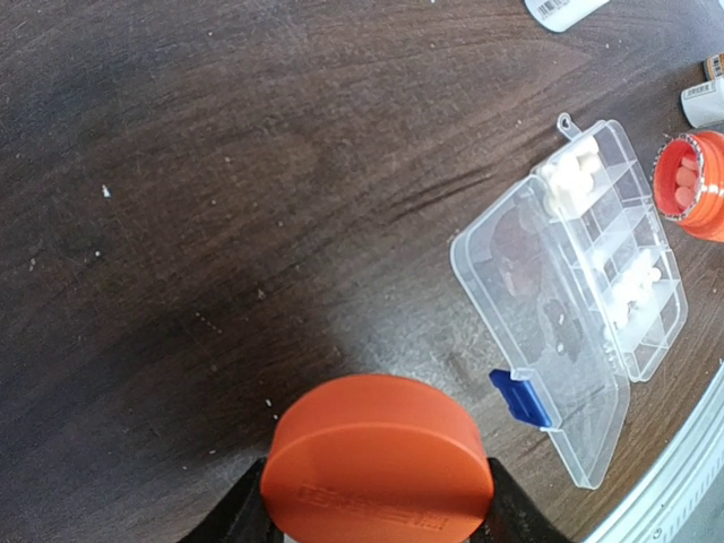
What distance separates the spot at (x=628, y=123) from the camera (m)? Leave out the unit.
0.183
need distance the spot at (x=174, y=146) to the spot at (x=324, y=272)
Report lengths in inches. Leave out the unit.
2.7
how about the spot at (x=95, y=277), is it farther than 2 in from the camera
Yes.
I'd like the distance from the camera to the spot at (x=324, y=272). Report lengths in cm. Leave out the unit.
13.1
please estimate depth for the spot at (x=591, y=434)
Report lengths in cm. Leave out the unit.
15.5
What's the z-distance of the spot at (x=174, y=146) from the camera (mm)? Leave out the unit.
114
